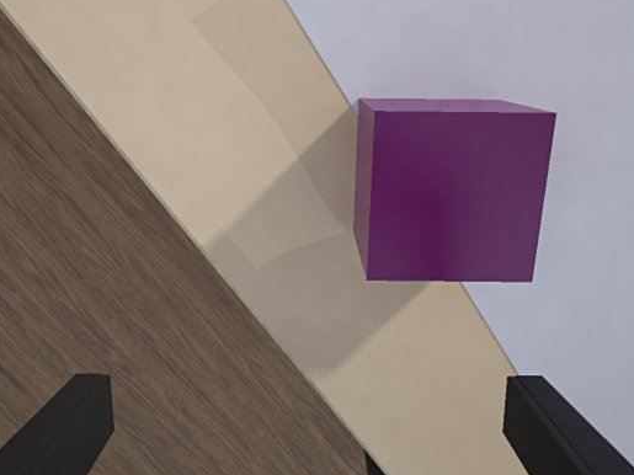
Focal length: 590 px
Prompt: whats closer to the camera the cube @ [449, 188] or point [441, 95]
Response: The cube @ [449, 188]

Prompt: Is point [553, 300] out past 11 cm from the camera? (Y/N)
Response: Y

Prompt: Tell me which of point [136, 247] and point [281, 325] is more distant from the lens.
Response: Point [136, 247]

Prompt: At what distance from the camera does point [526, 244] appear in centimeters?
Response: 15.4 cm

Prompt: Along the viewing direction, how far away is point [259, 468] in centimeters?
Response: 100.0 cm

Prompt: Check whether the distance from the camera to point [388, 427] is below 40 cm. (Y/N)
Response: Y

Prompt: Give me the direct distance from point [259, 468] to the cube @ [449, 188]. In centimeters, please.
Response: 95.4 cm

